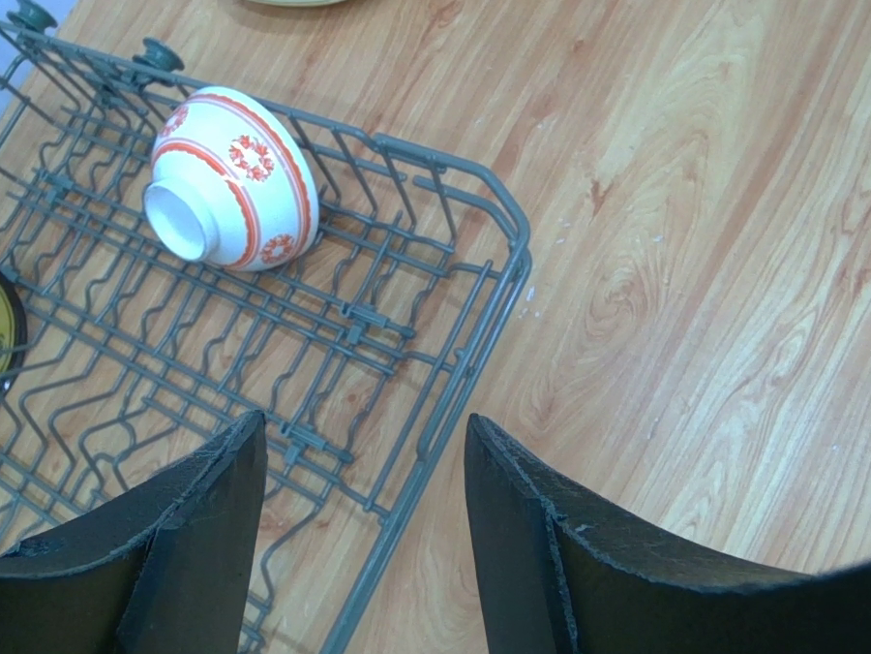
Imagine wiping the image blank with a sideways stroke beginning at the left border. Does the small red-and-white bowl at (234, 182) vanish ahead of the centre point?

yes

In an upside-down mirrored copy of this picture, flipped only top to bottom, which half holds the small red-and-white bowl at (234, 182): left or right?

left

